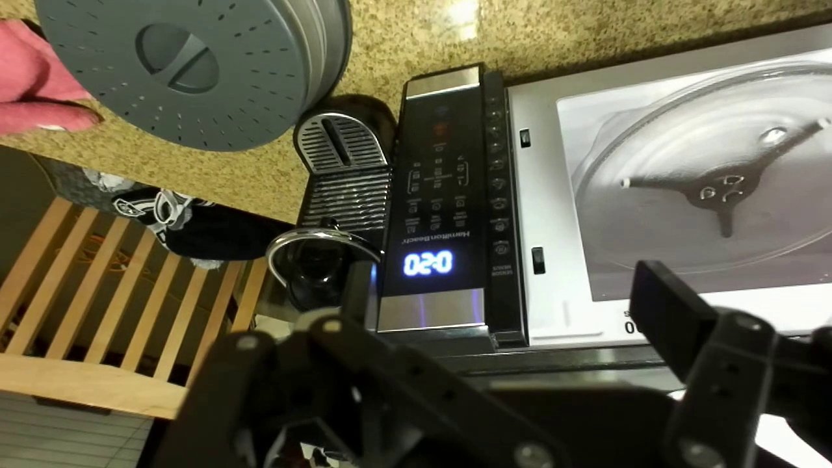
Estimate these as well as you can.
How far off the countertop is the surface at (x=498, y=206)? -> It's 19.1 cm up.
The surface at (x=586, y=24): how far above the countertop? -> It's 0.0 cm up.
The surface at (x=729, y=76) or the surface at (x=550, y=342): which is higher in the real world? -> The surface at (x=550, y=342) is higher.
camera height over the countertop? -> It's 42.3 cm up.
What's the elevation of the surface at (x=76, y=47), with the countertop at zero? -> It's 8.2 cm up.
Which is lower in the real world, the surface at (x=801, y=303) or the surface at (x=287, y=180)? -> It's the surface at (x=287, y=180).
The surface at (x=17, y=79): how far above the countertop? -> It's 3.0 cm up.
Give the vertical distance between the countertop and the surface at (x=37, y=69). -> Its height is 1.7 cm.
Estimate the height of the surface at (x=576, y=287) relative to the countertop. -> It's 25.1 cm up.
